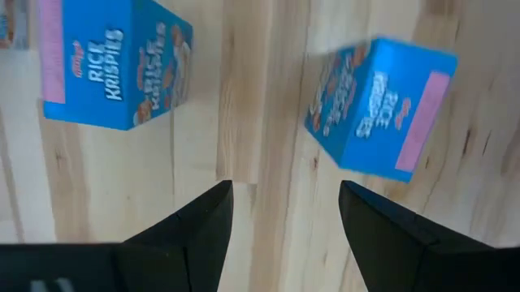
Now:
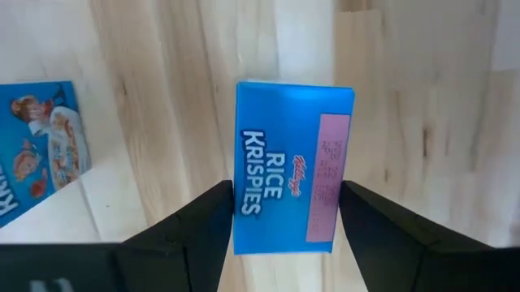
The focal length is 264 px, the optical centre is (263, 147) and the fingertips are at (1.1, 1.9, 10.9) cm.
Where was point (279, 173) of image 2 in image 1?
[390, 110]
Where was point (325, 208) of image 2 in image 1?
[415, 144]
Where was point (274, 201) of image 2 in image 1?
[381, 130]
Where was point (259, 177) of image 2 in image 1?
[376, 111]
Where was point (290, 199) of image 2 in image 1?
[393, 131]
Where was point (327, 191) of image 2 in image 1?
[420, 130]
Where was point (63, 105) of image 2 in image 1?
[187, 42]
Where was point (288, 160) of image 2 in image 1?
[399, 101]
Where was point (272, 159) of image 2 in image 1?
[389, 98]
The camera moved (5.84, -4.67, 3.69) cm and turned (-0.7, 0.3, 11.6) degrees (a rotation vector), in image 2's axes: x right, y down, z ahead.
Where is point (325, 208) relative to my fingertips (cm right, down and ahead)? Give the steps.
Match in image 1: (415, 144)
Lens distortion: small
With the camera's turn undone = (415, 144) rotated by (0.7, -0.3, -11.6) degrees = (409, 111)
Shift in y = 111 − 208 = -97 px
Pixels from centre = 111 − 147 = -36 px
Depth = (focal length × move down − pixels from centre × move ahead) ÷ shift = (264 × (-4.67) − (-36) × 3.69) ÷ (-97) = (-1232.88 − (-132.84)) ÷ (-97) = -1100.04 ÷ (-97) = 11.3 cm
Right of the camera = (x − centre x) × depth ÷ focal length = (325 − 263) × 11.3 ÷ 264 = 2.7 cm
Down from the camera = (y − centre y) × depth ÷ focal length = (208 − 147) × 11.3 ÷ 264 = 2.6 cm
Offset = (right, down, depth) − fingertips = (2.7, 2.6, 11.3) − (1.1, 1.9, 10.9) = (1.6, 0.7, 0.4) cm
Would the fingertips close on that exact spot? yes
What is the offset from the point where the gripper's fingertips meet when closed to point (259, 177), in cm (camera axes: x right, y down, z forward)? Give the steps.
Match in image 1: (376, 111)
Lens distortion: small
With the camera's turn undone = (376, 111) rotated by (0.7, -0.3, -11.6) degrees = (365, 86)
Shift in x = 365 − 259 = 106 px
Pixels from centre = 365 − 263 = 102 px
Depth = (focal length × move right − pixels from centre × move ahead) ÷ shift = (264 × 5.84 − 102 × 3.69) ÷ 106 = (1541.76 − 376.38) ÷ 106 = 1165.38 ÷ 106 = 11.0 cm
Right of the camera = (x − centre x) × depth ÷ focal length = (259 − 263) × 11.0 ÷ 264 = -0.2 cm
Down from the camera = (y − centre y) × depth ÷ focal length = (177 − 147) × 11.0 ÷ 264 = 1.2 cm
Offset = (right, down, depth) − fingertips = (-0.2, 1.2, 11.0) − (1.1, 1.9, 10.9) = (-1.3, -0.7, 0.1) cm
Would the fingertips close on that exact spot? yes
